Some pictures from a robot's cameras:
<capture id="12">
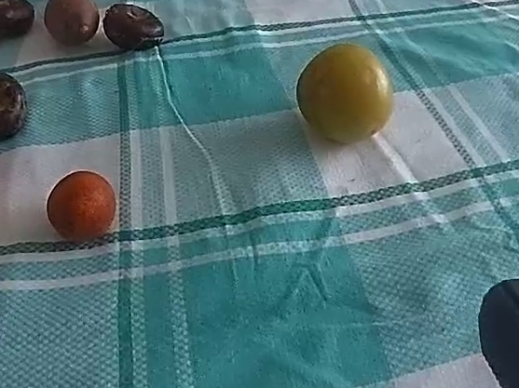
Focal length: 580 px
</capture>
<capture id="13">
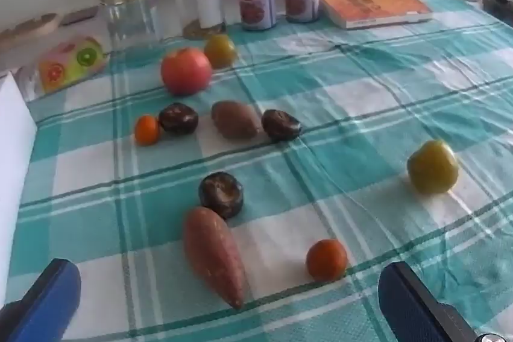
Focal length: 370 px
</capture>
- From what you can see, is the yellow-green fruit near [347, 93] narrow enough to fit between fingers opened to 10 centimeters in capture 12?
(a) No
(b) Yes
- (b) Yes
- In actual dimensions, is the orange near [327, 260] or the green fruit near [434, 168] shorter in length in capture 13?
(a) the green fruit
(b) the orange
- (b) the orange
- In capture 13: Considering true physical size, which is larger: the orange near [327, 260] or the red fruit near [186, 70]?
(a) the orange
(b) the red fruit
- (b) the red fruit
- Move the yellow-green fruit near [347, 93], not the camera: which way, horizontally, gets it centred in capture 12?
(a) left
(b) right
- (a) left
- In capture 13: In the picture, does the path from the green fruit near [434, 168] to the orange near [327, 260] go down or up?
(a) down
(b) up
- (a) down
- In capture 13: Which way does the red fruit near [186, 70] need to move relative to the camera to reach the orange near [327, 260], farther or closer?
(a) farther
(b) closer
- (b) closer
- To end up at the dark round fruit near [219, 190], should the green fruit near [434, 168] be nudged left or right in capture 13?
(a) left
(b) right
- (a) left
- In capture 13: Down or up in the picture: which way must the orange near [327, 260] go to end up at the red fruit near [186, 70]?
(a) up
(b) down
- (a) up
